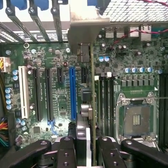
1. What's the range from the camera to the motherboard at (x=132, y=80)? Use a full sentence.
The estimated depth of the motherboard at (x=132, y=80) from the camera is 25.2cm.
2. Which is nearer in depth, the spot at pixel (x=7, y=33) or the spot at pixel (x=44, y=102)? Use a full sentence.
Between the spot at pixel (x=7, y=33) and the spot at pixel (x=44, y=102), the one that comes first in depth is the spot at pixel (x=7, y=33).
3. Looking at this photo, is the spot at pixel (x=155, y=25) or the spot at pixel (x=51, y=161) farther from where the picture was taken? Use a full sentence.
Seen from the camera, of the spot at pixel (x=155, y=25) and the spot at pixel (x=51, y=161) the further one is the spot at pixel (x=155, y=25).
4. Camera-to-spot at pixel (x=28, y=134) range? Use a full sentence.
In this image, the depth of the spot at pixel (x=28, y=134) is roughly 23.7cm.
